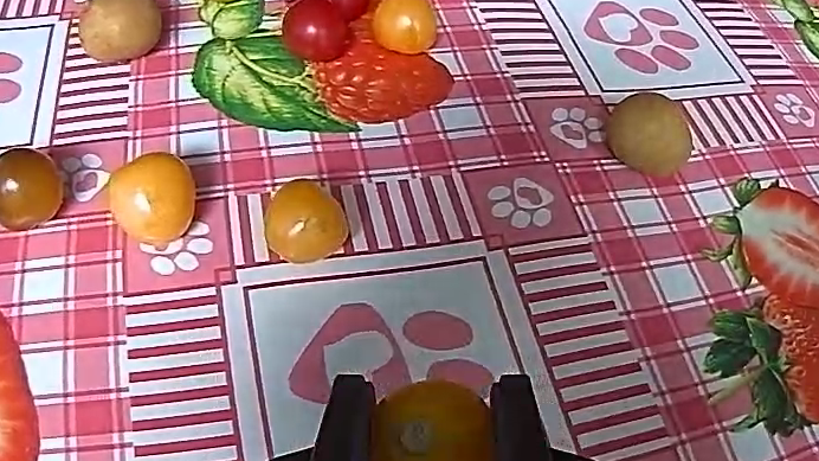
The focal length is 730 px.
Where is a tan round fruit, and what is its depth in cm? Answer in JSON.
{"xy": [646, 134], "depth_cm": 21.3}
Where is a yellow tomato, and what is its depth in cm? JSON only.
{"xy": [429, 428], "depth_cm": 11.3}
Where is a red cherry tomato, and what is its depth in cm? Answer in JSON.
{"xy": [310, 27], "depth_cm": 22.6}
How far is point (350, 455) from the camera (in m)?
0.093
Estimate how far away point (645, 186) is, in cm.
22.3
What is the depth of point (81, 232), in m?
0.184
